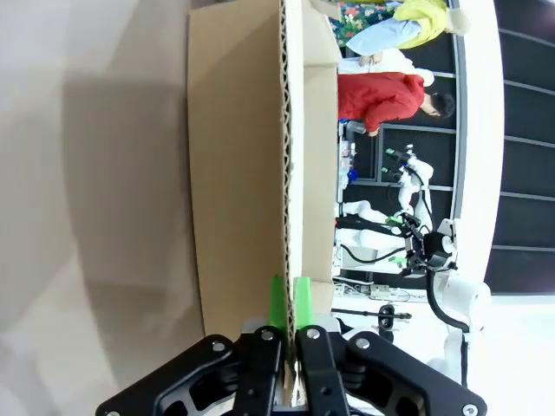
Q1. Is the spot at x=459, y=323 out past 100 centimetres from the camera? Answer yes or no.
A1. No

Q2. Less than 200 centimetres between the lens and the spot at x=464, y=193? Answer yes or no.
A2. No

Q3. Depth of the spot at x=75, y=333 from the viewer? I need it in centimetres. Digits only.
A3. 13.5

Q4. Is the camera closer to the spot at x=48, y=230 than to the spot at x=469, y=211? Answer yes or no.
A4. Yes

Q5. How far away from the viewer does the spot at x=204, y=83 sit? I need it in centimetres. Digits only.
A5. 21.4

